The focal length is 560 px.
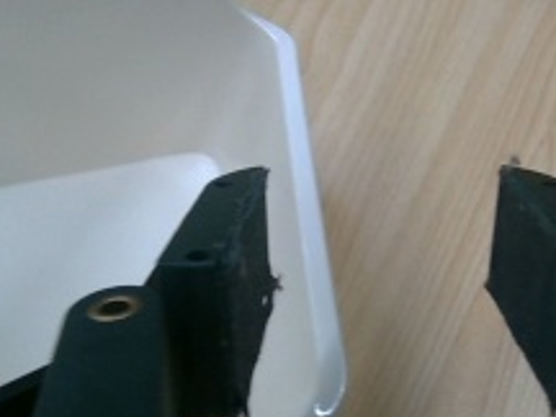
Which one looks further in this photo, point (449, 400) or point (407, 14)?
point (407, 14)

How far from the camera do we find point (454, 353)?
0.18 meters

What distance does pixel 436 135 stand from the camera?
0.22m

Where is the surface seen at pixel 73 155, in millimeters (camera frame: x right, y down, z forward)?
(-83, -22, 242)

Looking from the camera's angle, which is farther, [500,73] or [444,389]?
[500,73]

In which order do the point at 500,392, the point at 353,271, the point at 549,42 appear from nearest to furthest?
the point at 500,392 < the point at 353,271 < the point at 549,42

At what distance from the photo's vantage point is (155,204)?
0.23 m

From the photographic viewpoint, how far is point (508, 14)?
0.817 ft

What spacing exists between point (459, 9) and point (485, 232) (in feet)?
0.40

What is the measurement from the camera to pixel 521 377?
0.17m

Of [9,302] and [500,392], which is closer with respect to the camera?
[500,392]

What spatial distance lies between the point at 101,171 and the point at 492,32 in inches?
7.15

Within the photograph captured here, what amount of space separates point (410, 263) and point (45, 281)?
13.6 centimetres

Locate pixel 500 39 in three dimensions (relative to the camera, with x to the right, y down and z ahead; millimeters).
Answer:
(100, -75, 242)

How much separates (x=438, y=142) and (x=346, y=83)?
0.172ft

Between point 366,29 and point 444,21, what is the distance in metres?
0.04

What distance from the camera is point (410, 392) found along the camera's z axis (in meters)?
0.17

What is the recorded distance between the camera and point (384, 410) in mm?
172

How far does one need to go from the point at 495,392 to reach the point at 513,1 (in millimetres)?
182

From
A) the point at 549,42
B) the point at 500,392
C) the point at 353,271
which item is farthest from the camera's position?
the point at 549,42

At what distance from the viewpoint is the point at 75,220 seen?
0.763ft

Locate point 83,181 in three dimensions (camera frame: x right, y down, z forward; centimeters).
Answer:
(-7.9, -1.1, 24.3)

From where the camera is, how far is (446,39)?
249mm
